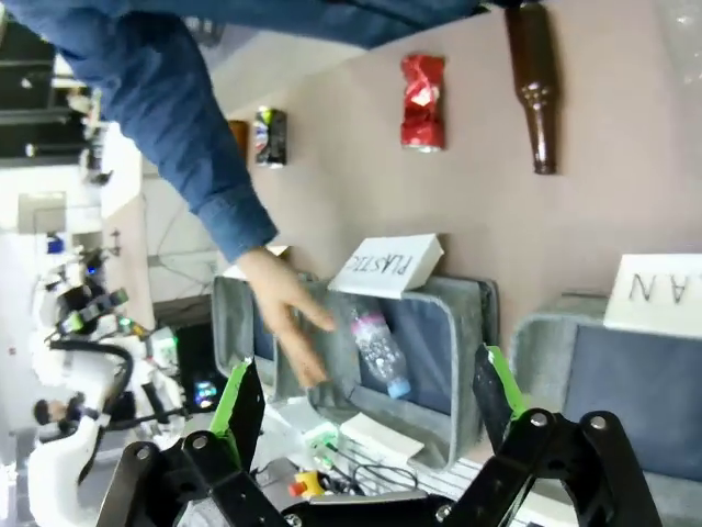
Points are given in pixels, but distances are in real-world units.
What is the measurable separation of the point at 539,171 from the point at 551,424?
0.353m

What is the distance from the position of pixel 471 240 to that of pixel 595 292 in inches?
6.44

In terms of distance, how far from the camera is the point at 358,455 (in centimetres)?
81.3

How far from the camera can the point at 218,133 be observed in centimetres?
44.4

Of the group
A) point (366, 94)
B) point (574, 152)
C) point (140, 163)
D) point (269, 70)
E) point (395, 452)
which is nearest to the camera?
point (574, 152)

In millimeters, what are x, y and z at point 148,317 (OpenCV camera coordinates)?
(-856, 194, 1484)

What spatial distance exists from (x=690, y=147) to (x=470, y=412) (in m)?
0.369

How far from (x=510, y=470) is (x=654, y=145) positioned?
383 millimetres

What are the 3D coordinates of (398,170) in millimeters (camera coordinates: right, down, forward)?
(59, -139, 540)

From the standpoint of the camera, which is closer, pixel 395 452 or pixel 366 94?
pixel 395 452

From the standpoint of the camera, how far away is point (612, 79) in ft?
1.054

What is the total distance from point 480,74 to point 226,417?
1.560 ft

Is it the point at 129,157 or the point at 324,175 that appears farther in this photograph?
the point at 129,157

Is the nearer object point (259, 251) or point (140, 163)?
point (259, 251)

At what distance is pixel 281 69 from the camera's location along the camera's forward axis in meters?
1.968

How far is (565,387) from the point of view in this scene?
38.6 cm

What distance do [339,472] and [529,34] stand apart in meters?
0.931

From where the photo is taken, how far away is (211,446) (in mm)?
92

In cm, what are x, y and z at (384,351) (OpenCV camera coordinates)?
(3.8, 11.1, 53.5)

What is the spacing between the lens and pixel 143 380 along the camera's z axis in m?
1.595

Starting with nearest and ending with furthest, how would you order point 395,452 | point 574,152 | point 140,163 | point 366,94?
point 574,152
point 395,452
point 366,94
point 140,163

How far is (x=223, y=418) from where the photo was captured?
0.108 metres

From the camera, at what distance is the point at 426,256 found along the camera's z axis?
459 mm
